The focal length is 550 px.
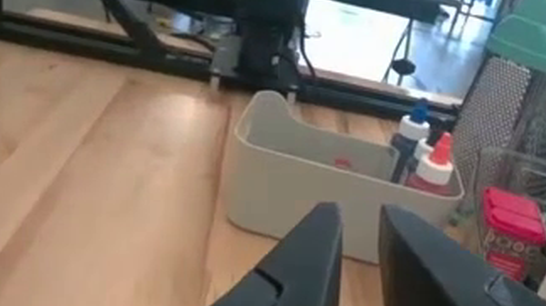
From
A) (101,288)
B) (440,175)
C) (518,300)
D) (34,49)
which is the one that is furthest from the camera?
(34,49)

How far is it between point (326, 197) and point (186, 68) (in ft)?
1.299

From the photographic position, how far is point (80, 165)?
51.2 centimetres

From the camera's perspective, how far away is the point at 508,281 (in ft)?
0.231

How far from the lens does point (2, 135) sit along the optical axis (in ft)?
1.736

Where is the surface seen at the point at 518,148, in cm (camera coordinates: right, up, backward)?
(24.2, 0.4, -52.1)

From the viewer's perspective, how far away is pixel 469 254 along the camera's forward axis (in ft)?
0.259

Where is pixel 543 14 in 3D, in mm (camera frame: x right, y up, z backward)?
(251, 129, -482)

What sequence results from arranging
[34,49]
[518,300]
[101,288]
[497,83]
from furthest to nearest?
1. [34,49]
2. [497,83]
3. [101,288]
4. [518,300]

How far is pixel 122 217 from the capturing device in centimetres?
45.5

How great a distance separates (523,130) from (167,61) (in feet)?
1.553

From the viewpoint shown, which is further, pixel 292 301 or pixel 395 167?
pixel 395 167

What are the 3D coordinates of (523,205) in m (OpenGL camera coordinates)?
(0.205, -0.044, -0.433)

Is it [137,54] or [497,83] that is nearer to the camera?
[497,83]

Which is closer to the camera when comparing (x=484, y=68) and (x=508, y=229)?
(x=508, y=229)

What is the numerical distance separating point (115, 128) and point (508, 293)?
56.1 centimetres

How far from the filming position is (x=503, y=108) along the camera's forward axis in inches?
20.41

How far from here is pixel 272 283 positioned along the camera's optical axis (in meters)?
0.071

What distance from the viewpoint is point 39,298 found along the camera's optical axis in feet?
1.187

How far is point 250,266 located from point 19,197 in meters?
0.191

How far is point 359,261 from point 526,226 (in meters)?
0.139

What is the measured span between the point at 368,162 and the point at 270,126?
107mm

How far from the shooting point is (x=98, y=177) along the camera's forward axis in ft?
1.645
